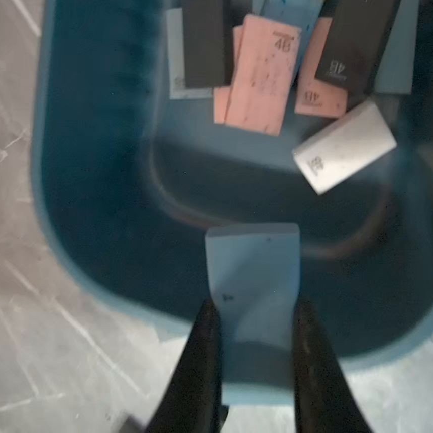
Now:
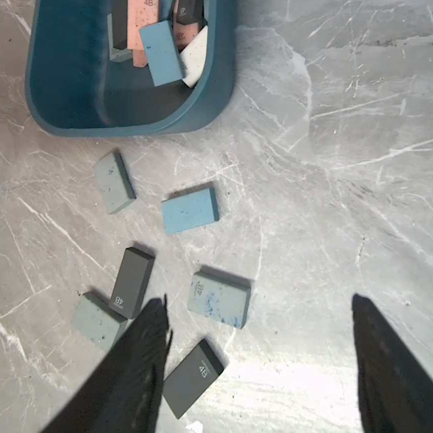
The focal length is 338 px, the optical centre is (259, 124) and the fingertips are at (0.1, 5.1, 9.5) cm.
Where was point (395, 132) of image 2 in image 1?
out of view
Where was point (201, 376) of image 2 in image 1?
out of view
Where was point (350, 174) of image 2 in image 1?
out of view
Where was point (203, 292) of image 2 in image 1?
out of view
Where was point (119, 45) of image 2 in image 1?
[196, 86]
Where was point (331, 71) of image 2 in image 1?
out of view
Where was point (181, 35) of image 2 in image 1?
[315, 98]
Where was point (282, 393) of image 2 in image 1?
out of view
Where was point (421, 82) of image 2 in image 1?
out of view
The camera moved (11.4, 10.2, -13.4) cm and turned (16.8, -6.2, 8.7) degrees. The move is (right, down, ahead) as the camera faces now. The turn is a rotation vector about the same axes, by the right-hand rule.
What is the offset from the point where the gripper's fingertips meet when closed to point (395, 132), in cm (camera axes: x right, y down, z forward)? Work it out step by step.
Same point in image 1: out of view, so can't triangulate
Depth by eye ≈ 23.7 cm
Right of the camera = (x - centre x) · depth / focal length = (395 - 259) · 23.7 / 338 = 9.5 cm
Down from the camera = (y - centre y) · depth / focal length = (132 - 124) · 23.7 / 338 = 0.6 cm
From the fingertips = (right, down, depth) - fingertips = (9.5, 0.6, 23.7) - (0.1, 5.1, 9.5) = (9.4, -4.5, 14.2) cm
Would the fingertips close on that exact spot? no
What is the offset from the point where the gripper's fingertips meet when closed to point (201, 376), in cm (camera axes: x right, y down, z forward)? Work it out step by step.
Same point in image 1: out of view, so can't triangulate
Depth by eye ≈ 24.0 cm
Right of the camera ≈ -4.1 cm
Down from the camera ≈ 16.7 cm
From the fingertips = (right, down, depth) - fingertips = (-4.1, 16.7, 24.0) - (0.1, 5.1, 9.5) = (-4.2, 11.6, 14.5) cm
Would the fingertips close on that exact spot? no
